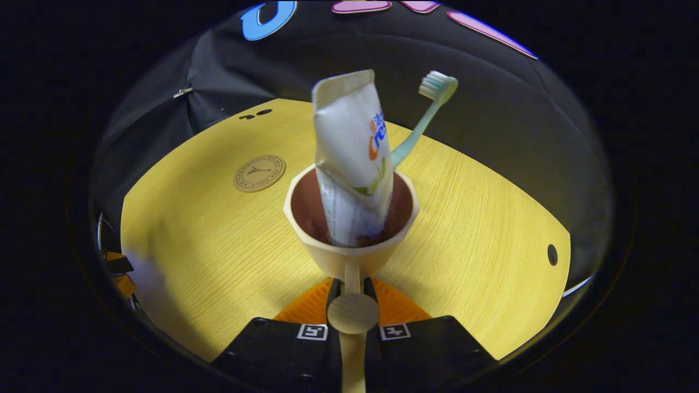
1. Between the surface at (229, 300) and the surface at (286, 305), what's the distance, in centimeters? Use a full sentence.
The actual distance between the surface at (229, 300) and the surface at (286, 305) is close to 7.4 cm.
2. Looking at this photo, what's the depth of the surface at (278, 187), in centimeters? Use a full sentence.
The surface at (278, 187) has a depth from the camera of 24.2 cm.
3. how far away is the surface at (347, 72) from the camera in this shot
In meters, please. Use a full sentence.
The camera sees the surface at (347, 72) at a depth of 0.295 m.
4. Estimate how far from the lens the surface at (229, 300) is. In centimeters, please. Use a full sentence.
Seen from the camera, the surface at (229, 300) lies at a depth of 13.0 cm.
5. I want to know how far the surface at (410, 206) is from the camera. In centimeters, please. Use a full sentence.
The camera is separated from the surface at (410, 206) by 10.6 cm.
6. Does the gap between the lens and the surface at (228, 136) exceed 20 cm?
yes
